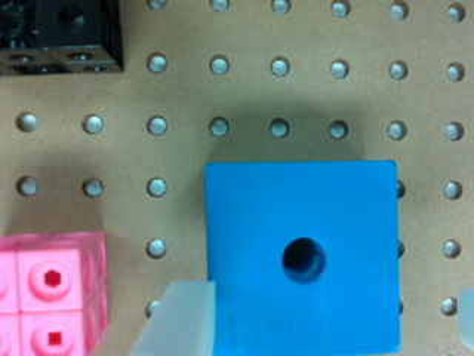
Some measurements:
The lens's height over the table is nineteen centimetres.
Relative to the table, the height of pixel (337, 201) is three centimetres.
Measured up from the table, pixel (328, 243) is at three centimetres.
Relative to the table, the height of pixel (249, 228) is three centimetres.
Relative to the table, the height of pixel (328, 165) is three centimetres.
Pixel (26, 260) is four centimetres above the table.
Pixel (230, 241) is three centimetres above the table.
